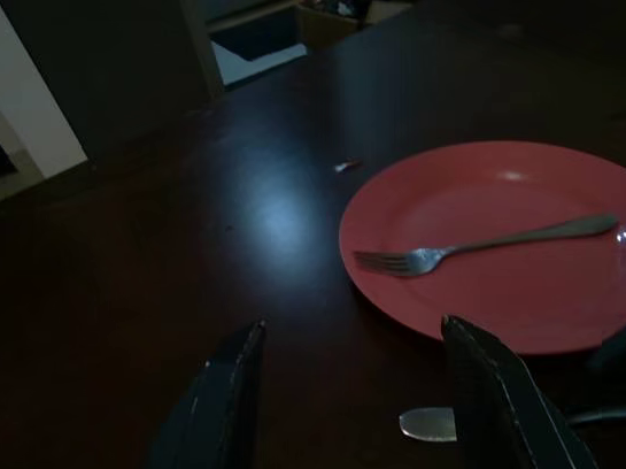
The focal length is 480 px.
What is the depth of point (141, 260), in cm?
37.2
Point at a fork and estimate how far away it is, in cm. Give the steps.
Pixel: (480, 244)
Edges: (365, 267), (616, 228)
Size in the image = sqrt((616 - 365)^2 + (267 - 228)^2) = 254 px
Real size: about 15.8 cm
Depth = focal length * real size / size in the image = 480 * 15.8 / 254 = 29.9 cm
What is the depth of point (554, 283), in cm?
27.9
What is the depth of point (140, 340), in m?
0.306
